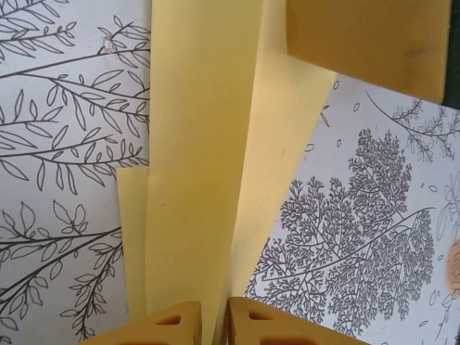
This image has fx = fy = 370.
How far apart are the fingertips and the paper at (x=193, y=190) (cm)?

3.4 cm

